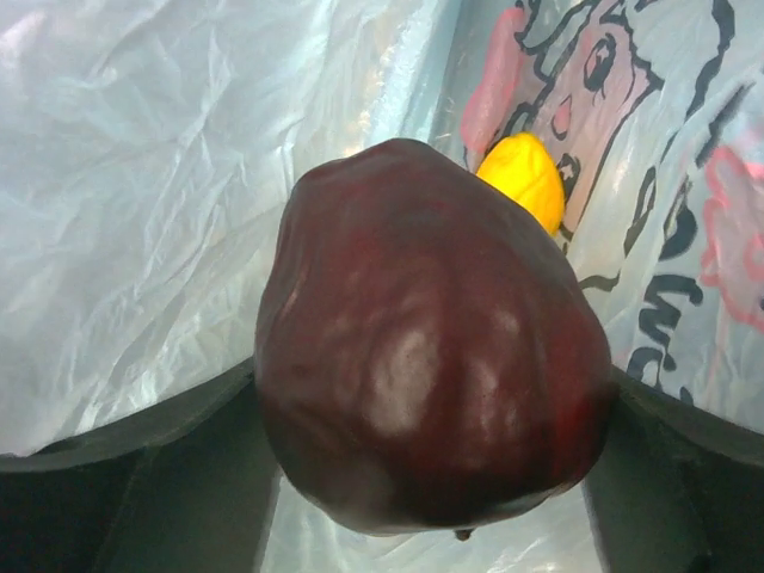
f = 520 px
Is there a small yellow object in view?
Yes, a small yellow object is partly visible towards the upper right.
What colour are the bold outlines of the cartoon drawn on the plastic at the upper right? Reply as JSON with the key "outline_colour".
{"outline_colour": "black"}
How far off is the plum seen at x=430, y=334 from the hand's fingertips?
6 centimetres
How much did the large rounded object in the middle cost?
The photo doesn't show a price, so I can't tell what it cost.
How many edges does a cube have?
A cube has 12 edges.
